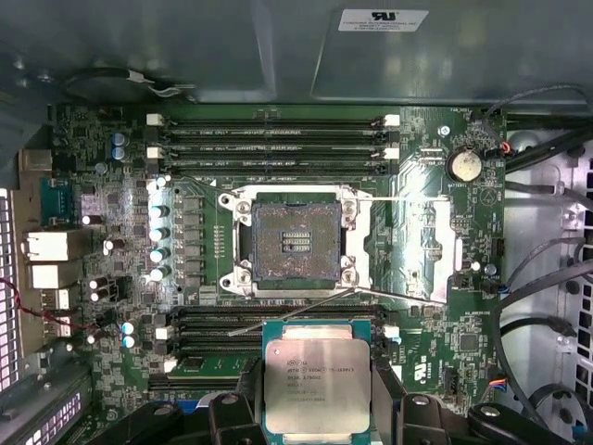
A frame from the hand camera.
**Question:** In the real world, how wide is the open socket @ (x=296, y=243)? A rough figure will do.
**Answer:** approximately 86 mm

**Question:** Which one is less deep in the scene, the motherboard @ (x=483, y=307) or the cpu @ (x=318, y=378)?
**Answer:** the cpu

